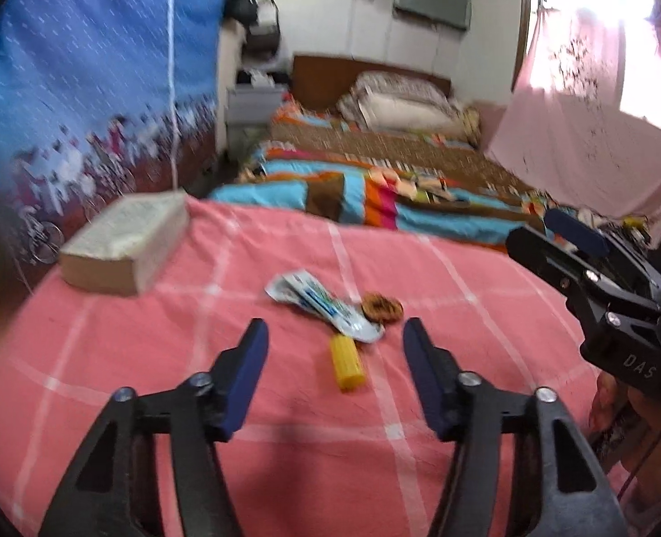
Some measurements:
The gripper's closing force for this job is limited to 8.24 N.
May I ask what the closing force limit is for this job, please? 8.24 N
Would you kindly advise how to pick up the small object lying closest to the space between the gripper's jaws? Grip gently across its narrow sides.
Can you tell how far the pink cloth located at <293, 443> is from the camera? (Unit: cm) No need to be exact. 11 cm
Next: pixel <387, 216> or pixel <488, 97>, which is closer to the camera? pixel <387, 216>
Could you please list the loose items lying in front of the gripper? There is a pale, thick rectangular block, a crumpled white and teal tube or packet, a small yellow piece and a round brown piece.
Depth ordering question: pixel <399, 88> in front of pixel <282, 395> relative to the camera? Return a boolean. false
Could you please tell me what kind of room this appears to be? It appears to be a bedroom.
